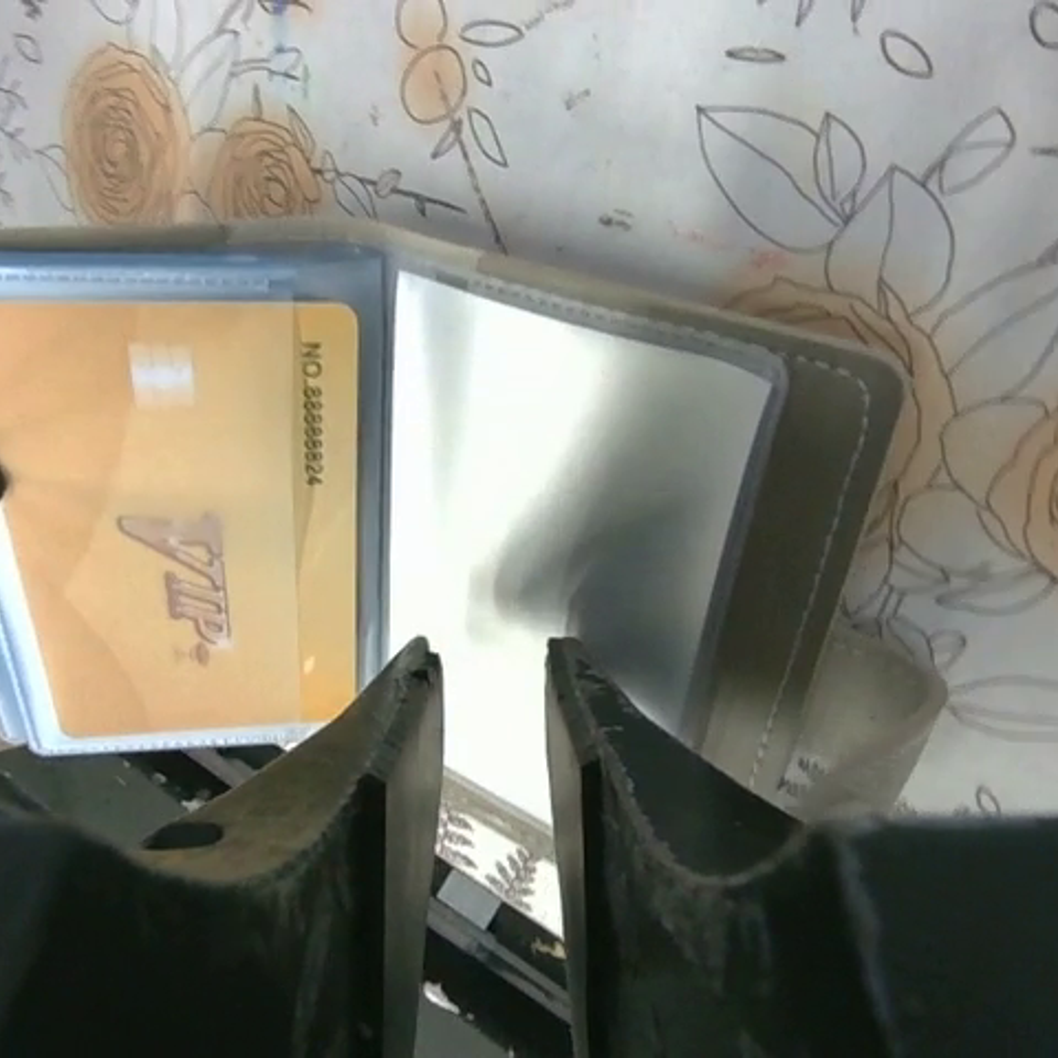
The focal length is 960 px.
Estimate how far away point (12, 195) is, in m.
0.217
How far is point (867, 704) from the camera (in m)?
0.134
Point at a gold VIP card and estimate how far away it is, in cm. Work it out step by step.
Position in the image: (168, 408)
Endpoints: (6, 518), (356, 521)
Apparent size = sqrt((356 - 6)^2 + (521 - 518)^2) = 350 px
Actual size ≈ 5.3 cm
Depth = focal length * actual size / apparent size = 960 * 5.3 / 350 = 14.5 cm
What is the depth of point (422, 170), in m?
0.155
